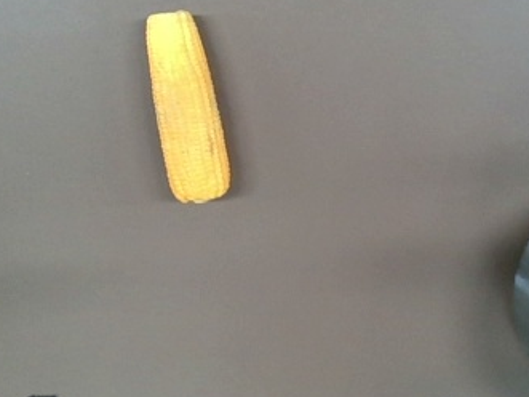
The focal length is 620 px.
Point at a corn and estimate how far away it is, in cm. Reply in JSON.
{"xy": [190, 127], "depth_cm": 48.6}
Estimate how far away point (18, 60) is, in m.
0.51
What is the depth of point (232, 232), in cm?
55.6
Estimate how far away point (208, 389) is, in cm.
59.5
